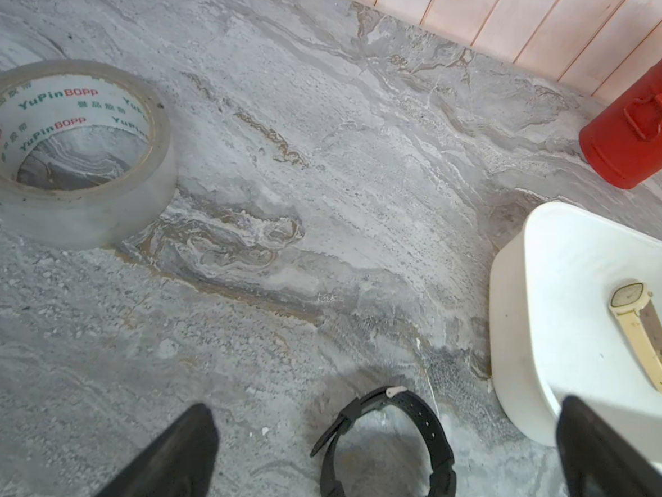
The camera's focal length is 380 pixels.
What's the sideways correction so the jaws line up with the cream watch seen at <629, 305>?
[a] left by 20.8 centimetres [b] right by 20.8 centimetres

b

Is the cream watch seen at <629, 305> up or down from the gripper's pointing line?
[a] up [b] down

b

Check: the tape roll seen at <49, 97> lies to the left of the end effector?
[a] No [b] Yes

b

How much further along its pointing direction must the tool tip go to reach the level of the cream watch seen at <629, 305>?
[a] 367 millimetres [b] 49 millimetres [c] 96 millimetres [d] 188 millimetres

d

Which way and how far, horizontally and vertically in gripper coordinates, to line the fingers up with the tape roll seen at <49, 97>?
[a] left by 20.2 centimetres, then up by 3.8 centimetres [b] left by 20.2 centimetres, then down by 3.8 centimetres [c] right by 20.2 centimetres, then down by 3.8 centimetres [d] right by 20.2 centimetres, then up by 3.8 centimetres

a

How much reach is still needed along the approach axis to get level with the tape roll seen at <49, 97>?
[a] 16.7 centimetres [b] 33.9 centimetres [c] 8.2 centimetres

a

